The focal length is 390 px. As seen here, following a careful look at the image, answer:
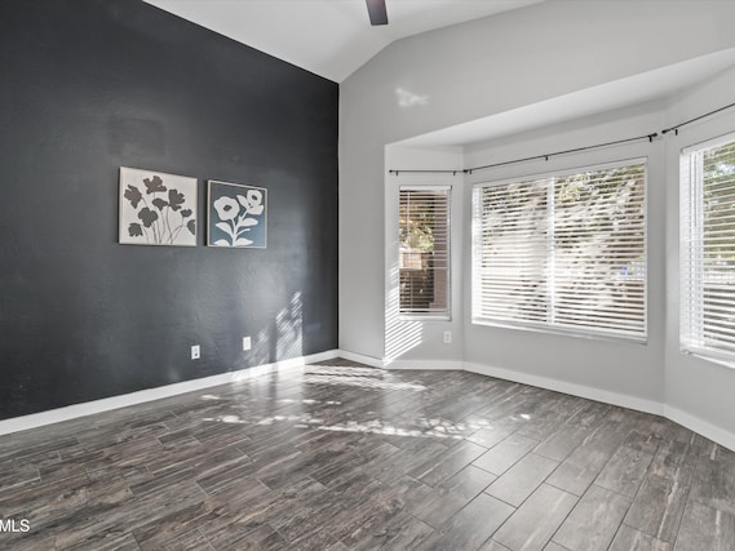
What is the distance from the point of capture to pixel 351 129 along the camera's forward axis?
492cm

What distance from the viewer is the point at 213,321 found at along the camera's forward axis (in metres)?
3.87

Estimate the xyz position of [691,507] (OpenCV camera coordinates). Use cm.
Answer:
(165, 118, 208)

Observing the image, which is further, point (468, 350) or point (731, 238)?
point (468, 350)

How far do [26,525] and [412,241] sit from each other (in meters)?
3.86

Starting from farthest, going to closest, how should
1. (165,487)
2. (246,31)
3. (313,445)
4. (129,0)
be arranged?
1. (246,31)
2. (129,0)
3. (313,445)
4. (165,487)

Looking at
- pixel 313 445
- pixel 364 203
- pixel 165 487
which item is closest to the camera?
pixel 165 487

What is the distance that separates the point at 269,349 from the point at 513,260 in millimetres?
2798

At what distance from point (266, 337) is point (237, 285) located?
0.68 metres

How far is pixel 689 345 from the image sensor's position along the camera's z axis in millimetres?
3112

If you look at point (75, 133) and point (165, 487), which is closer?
point (165, 487)

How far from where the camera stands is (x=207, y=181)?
3.80 m

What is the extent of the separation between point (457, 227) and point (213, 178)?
8.79 ft

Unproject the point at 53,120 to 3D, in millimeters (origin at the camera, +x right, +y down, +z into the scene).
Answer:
(-2399, -1184, 2904)

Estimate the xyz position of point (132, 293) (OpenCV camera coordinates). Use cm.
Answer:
(-204, 16, 332)

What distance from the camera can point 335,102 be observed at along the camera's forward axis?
16.5ft

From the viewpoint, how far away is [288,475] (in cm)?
229

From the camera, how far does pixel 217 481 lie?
2.21 m

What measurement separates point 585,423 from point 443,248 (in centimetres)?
221

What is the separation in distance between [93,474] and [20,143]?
7.80 feet

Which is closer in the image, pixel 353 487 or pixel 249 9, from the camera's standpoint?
pixel 353 487

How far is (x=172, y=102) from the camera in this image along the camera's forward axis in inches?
140

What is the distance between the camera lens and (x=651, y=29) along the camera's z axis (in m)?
2.81
